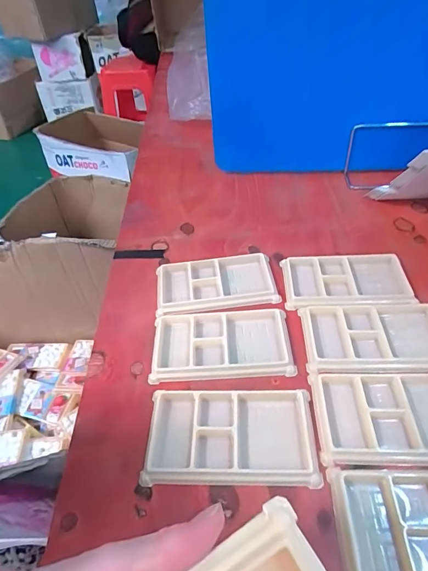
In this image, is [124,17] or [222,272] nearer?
[222,272]

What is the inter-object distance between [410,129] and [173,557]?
60.8 centimetres

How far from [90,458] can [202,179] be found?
0.477m

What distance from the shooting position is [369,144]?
1.922ft

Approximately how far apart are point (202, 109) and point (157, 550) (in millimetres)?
784

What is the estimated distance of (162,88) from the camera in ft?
3.421

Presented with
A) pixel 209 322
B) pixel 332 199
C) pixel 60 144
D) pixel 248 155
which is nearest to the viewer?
pixel 209 322

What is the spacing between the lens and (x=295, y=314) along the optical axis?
407 millimetres

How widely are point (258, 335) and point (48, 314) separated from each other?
54.8 centimetres

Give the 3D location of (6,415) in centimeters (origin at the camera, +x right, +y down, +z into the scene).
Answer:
(-38.3, 23.9, 69.2)

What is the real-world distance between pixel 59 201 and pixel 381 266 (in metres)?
1.529

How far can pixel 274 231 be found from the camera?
522 millimetres

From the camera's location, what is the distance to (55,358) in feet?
2.596

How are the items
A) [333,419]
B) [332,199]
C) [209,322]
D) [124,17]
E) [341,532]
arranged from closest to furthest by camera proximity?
[341,532] < [333,419] < [209,322] < [332,199] < [124,17]

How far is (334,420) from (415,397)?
0.072 m

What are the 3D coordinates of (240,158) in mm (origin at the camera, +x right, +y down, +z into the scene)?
(44, -213, 631)

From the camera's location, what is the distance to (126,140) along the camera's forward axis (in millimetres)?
1989

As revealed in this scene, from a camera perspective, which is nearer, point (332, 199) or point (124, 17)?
point (332, 199)

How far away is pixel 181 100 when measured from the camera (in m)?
0.803

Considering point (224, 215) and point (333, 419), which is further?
point (224, 215)

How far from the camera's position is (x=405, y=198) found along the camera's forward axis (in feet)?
1.749

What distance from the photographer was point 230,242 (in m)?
0.512

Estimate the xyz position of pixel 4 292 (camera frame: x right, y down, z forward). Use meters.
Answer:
(-0.416, 0.015, 0.746)
